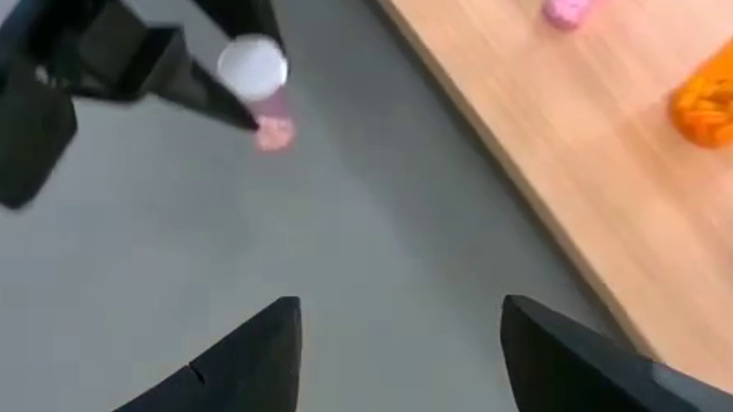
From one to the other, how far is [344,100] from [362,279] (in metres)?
0.107

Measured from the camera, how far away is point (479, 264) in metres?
0.289

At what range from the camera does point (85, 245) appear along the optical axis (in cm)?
28.1

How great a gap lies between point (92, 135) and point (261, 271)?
4.97 inches

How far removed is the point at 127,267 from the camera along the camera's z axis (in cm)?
27.9

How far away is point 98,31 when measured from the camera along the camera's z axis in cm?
15.3

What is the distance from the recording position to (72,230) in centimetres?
28.3

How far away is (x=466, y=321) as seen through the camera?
279 mm

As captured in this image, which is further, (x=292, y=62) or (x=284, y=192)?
(x=292, y=62)

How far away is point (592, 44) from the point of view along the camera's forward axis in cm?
28.1

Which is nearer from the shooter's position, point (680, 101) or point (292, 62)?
point (680, 101)

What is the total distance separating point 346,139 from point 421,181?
0.050 metres

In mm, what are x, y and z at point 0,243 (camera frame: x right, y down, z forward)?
(-197, 20, 279)

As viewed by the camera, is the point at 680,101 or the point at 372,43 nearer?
the point at 680,101

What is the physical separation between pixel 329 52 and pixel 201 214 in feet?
0.405

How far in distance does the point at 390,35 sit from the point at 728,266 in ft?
0.726

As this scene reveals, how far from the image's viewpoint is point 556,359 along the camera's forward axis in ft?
0.278

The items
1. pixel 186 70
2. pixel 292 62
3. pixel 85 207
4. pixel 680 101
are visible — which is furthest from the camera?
pixel 292 62

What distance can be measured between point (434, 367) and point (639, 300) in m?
0.104

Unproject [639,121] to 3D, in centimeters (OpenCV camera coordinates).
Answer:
(13.7, -4.2, 26.8)

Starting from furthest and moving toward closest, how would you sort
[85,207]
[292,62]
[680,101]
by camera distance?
1. [292,62]
2. [85,207]
3. [680,101]

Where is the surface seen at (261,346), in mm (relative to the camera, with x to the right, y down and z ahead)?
(-16, 22, 80)

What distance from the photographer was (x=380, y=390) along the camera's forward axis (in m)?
0.266
